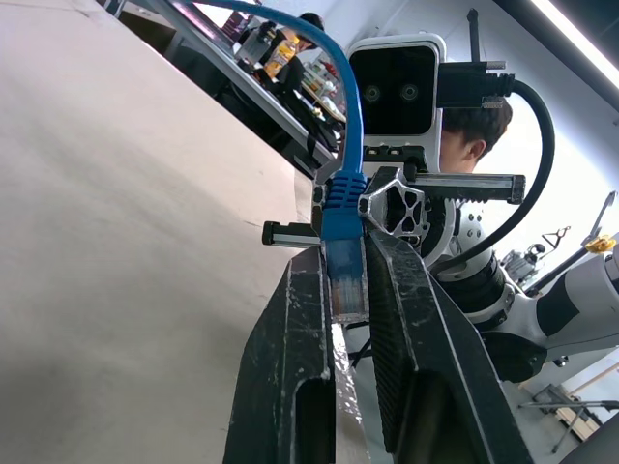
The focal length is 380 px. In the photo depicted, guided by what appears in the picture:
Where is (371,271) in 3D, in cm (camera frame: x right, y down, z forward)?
(1.4, 0.8, 8.5)

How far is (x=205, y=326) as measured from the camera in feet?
0.674

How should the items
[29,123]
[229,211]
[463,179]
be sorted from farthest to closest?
1. [229,211]
2. [29,123]
3. [463,179]

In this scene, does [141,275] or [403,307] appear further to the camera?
[141,275]

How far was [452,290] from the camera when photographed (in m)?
0.302

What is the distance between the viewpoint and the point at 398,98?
0.592 feet

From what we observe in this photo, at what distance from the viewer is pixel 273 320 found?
6.7cm

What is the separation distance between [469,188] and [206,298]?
155mm

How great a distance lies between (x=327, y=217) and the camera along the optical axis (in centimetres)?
9.8

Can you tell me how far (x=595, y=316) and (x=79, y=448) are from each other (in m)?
0.322

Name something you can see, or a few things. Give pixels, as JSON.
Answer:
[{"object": "person", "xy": [473, 131]}]

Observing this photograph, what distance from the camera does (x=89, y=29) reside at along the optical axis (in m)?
0.420

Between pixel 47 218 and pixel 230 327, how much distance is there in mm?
108

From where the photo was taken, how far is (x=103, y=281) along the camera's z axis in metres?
0.178

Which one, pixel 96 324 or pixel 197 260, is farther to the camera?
pixel 197 260

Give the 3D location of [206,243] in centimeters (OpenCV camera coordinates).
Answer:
(-7.3, 0.7, 27.0)

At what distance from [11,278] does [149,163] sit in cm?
16.1

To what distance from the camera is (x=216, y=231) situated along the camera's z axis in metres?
0.291
